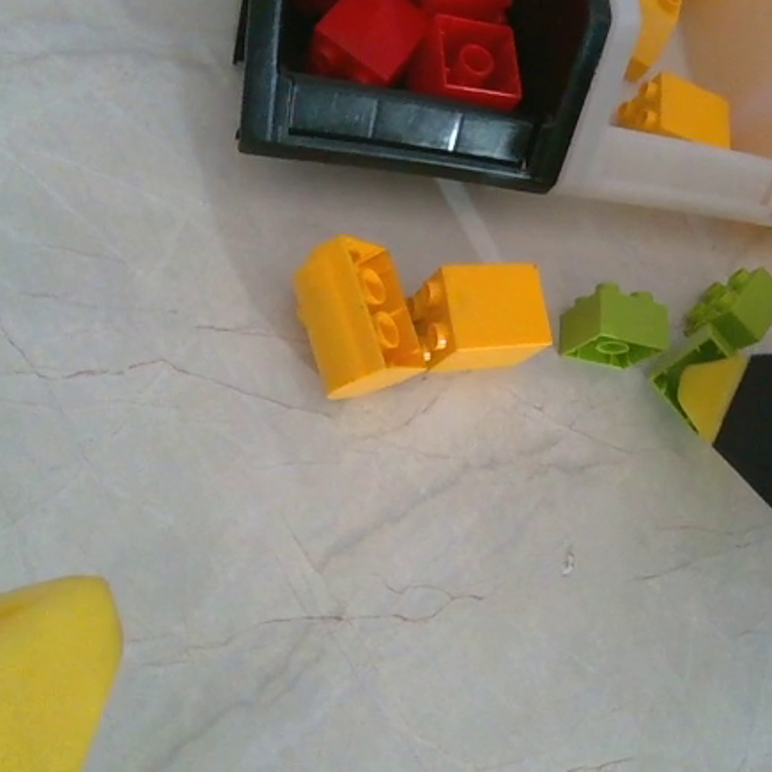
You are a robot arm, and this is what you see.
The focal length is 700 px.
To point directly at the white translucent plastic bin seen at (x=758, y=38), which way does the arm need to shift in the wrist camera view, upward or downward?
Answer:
up
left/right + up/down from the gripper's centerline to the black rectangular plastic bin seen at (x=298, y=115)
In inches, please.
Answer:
left 2.1, then up 1.6
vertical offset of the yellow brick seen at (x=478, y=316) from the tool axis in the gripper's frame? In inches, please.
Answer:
down 0.9
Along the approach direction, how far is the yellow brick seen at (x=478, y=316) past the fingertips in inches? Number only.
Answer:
6.1
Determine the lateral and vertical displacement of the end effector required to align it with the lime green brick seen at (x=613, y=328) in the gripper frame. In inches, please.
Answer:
right 2.3, then down 1.4
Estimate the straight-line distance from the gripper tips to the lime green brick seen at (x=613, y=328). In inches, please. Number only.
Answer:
7.3
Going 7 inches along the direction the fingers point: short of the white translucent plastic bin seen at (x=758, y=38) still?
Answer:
yes
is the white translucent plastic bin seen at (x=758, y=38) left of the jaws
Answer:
no
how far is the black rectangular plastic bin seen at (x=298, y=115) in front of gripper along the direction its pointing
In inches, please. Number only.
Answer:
6.8
